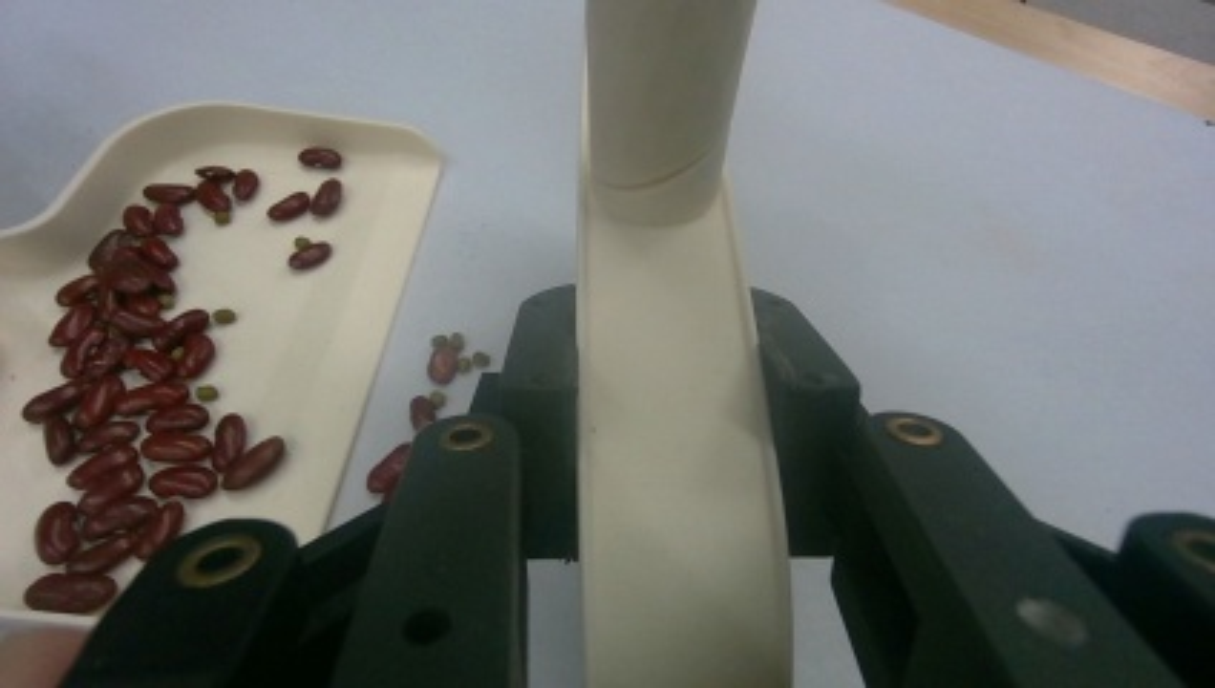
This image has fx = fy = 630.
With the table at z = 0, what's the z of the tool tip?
2.6 inches
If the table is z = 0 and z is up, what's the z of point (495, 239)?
0.0 inches
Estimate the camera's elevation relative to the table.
6.4 inches
